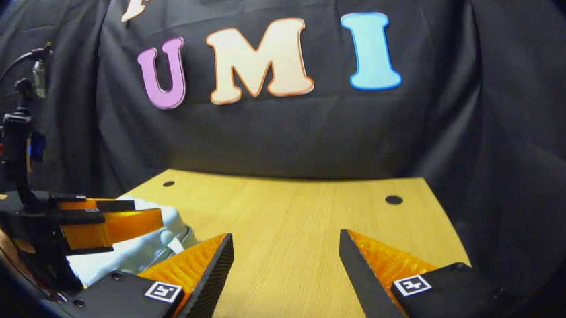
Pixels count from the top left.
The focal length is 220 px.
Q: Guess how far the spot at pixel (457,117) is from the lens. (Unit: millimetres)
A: It's roughly 625 millimeters from the lens.
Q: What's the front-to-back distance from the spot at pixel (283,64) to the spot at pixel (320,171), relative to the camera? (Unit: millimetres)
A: By about 107 millimeters.
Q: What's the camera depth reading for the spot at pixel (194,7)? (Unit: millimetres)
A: That's 603 millimeters.
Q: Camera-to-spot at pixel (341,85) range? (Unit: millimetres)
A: I'd estimate 644 millimeters.
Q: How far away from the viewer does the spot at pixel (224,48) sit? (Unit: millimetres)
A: About 654 millimeters from the camera.
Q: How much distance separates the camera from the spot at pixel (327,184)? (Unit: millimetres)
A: I'd say 728 millimeters.
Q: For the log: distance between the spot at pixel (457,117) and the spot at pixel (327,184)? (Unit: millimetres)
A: They're about 608 millimeters apart.
